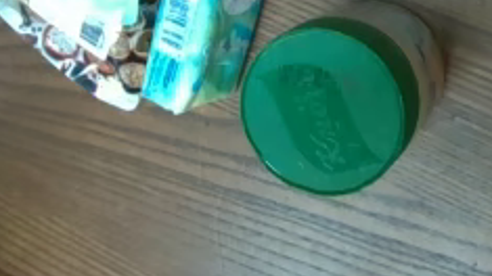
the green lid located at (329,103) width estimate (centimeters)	7
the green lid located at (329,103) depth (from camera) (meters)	0.25
